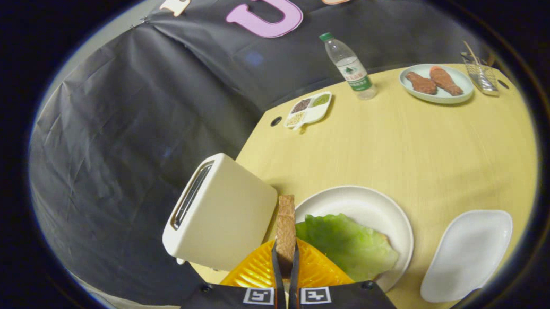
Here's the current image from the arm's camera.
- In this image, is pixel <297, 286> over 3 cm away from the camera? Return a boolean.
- true
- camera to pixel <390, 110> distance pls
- 31.8 cm
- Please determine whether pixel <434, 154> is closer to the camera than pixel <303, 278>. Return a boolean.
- false
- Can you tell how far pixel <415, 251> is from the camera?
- 13.1 cm
